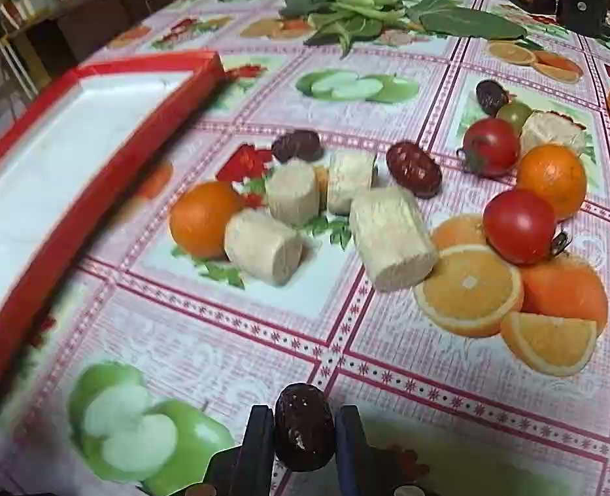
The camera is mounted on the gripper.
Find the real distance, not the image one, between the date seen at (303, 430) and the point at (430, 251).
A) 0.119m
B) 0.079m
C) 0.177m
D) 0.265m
B

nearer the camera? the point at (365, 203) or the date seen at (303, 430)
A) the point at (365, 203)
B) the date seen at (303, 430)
B

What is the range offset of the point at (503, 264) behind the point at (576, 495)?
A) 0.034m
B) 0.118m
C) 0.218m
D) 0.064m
D

